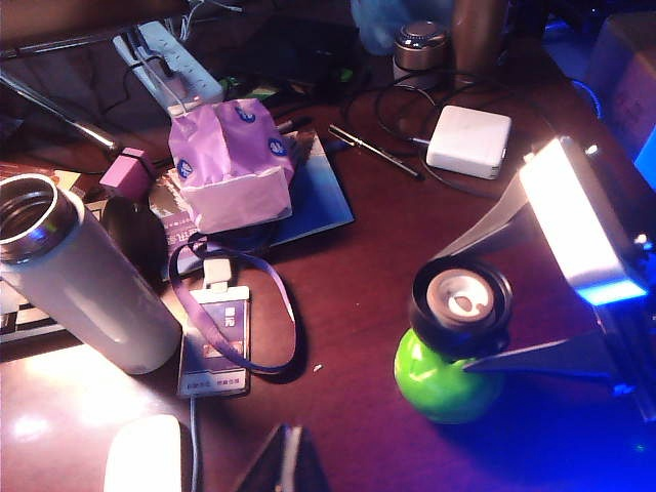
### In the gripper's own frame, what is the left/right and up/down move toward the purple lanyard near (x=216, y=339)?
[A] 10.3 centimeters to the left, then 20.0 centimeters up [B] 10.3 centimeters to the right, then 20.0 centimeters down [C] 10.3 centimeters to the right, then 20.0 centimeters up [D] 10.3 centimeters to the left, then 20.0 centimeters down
[D]

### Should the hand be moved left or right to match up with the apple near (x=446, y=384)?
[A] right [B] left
[A]

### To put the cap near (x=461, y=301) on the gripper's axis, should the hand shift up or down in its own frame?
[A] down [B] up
[A]

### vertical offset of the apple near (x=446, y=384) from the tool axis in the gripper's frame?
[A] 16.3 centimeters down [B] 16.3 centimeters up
[A]

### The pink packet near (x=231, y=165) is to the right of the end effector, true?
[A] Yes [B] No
[B]

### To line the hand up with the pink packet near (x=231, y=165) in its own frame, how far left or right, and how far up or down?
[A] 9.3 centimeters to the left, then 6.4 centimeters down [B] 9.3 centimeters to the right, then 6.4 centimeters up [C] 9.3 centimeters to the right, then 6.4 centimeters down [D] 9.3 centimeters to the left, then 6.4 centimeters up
[A]

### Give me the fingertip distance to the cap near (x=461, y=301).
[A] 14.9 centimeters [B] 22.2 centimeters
[B]

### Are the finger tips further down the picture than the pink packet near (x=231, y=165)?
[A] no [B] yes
[B]

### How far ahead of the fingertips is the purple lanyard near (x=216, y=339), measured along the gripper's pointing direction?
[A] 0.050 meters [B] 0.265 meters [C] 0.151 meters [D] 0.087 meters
[B]

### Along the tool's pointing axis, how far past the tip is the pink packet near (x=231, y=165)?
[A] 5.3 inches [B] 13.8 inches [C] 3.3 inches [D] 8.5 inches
[B]

